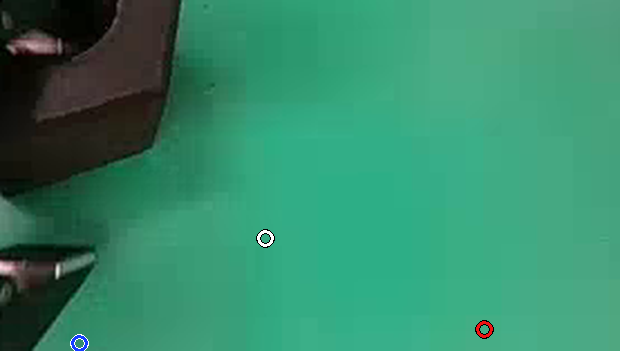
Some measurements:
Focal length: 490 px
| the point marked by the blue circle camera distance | 20.4 centimeters |
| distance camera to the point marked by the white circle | 23.7 centimeters |
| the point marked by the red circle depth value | 25.5 centimeters |
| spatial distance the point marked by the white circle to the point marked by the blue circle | 9.2 centimeters |
